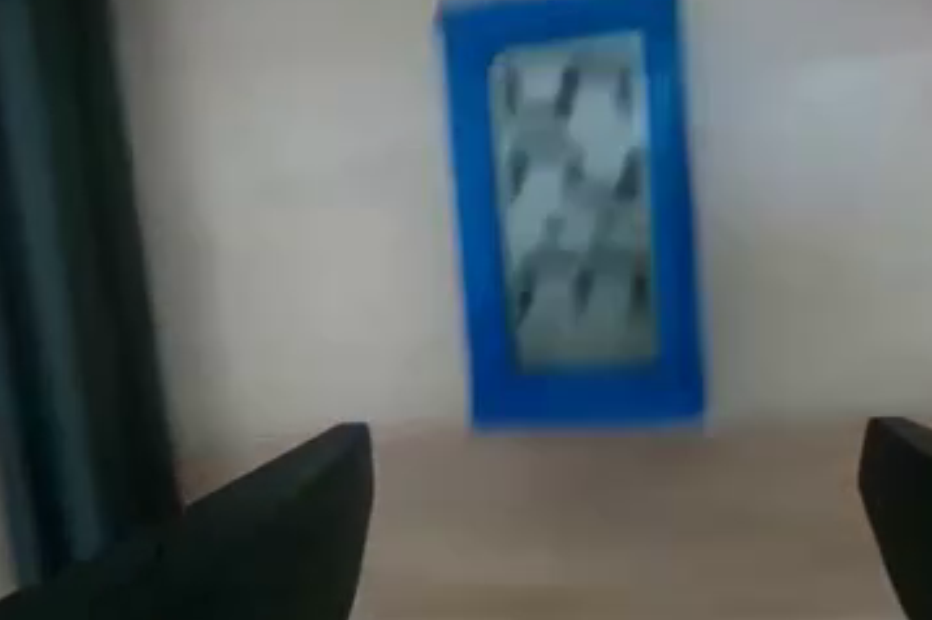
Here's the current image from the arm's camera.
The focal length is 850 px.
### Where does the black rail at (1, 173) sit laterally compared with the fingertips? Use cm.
11 cm left

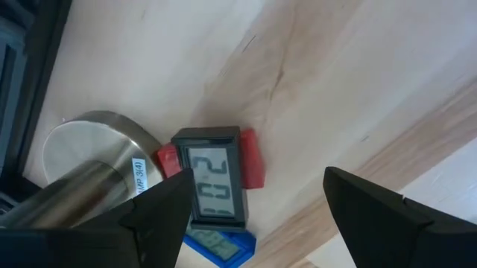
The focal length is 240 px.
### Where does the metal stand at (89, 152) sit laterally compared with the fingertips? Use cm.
12 cm left

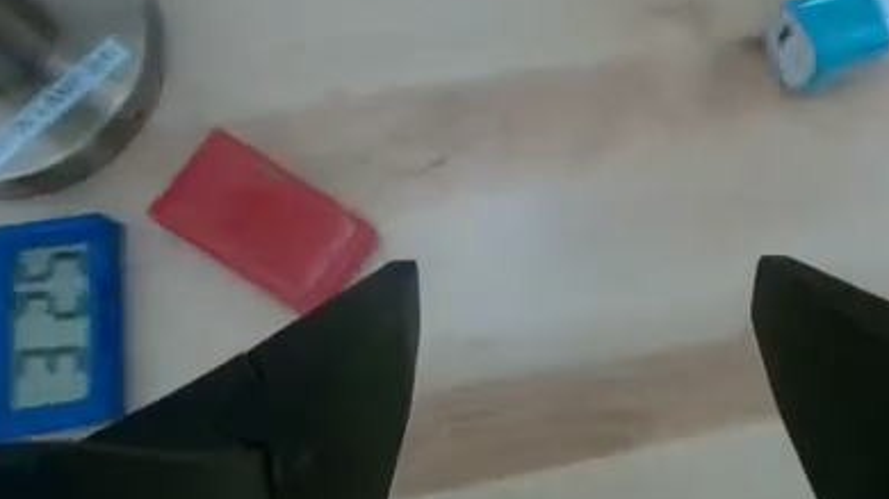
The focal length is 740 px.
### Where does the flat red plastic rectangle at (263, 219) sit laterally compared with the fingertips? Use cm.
10 cm left

